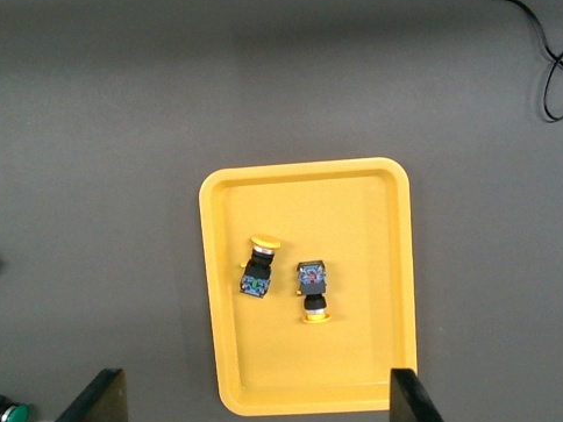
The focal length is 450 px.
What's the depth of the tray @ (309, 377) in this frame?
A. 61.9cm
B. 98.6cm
A
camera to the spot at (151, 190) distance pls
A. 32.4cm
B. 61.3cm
B
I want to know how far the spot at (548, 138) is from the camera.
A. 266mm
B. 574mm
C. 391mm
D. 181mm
B
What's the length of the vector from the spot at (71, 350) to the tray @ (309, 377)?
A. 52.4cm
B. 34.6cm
B
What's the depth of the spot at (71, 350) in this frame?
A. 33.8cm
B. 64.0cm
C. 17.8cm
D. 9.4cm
B
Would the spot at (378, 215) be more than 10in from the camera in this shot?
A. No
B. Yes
B
